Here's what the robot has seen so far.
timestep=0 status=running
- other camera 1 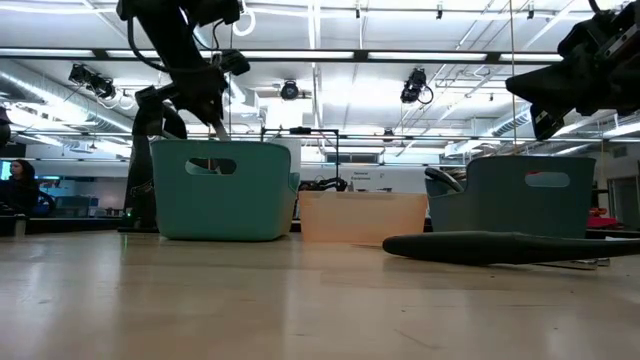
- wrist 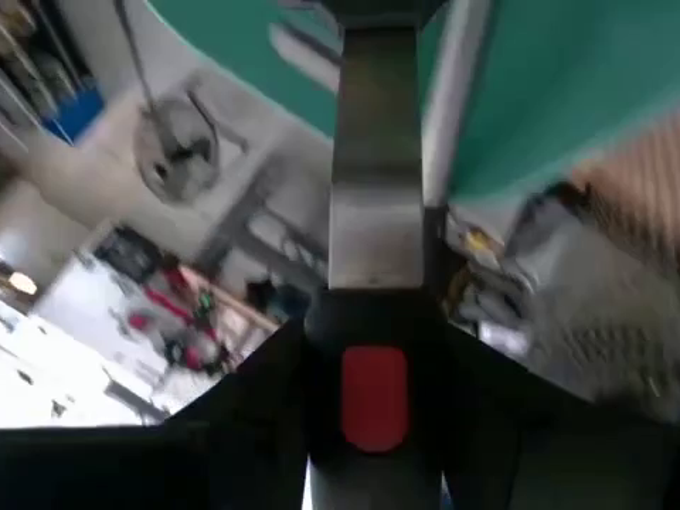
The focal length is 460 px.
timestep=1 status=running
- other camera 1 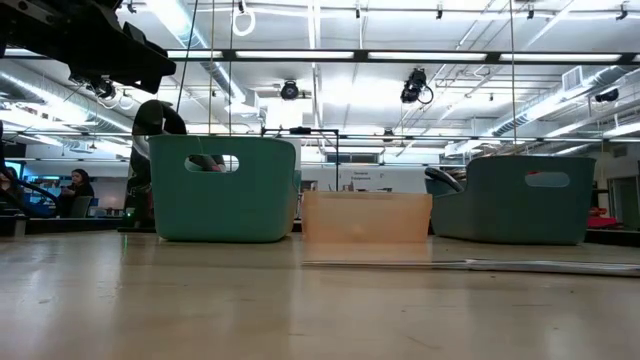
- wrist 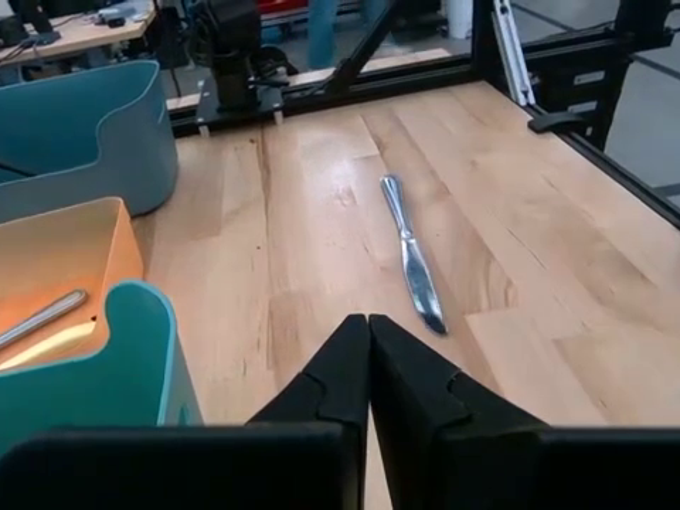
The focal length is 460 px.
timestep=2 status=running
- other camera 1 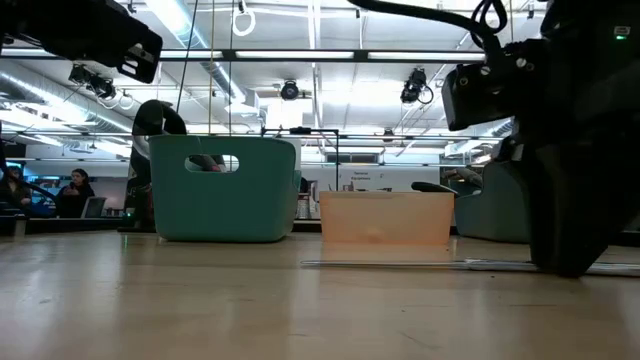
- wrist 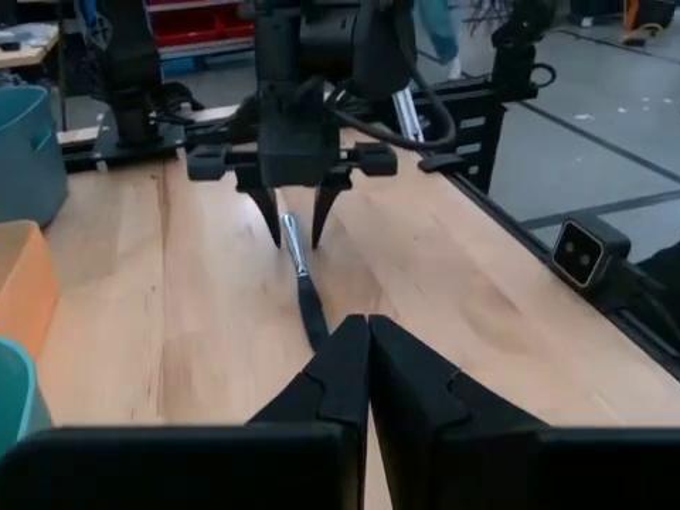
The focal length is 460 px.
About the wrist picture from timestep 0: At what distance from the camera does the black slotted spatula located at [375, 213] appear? 0.09 m
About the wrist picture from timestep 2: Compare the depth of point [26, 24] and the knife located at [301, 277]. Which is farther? point [26, 24]
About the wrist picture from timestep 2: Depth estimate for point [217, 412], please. 0.31 m
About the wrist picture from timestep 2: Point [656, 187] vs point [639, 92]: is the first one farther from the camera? no
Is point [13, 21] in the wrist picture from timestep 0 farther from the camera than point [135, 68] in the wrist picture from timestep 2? yes
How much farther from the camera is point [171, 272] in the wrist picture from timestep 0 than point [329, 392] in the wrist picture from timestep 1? 4.37 m
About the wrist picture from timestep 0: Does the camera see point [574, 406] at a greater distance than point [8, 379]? no
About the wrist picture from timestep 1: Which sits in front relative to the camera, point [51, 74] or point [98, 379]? point [98, 379]
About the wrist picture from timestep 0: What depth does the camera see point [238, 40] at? 0.20 m
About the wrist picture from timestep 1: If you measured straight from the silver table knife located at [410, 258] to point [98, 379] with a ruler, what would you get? 0.25 m
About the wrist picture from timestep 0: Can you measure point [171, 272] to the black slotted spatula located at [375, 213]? 4.65 m
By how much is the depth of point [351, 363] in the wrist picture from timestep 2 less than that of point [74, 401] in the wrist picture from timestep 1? 0.17 m
